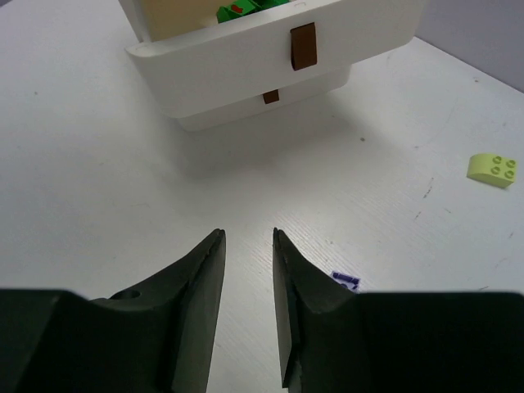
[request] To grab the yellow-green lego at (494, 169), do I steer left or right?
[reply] right
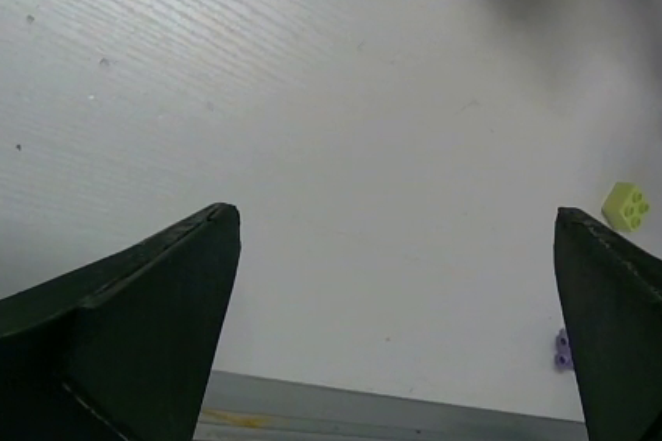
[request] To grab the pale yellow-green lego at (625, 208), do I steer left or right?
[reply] right
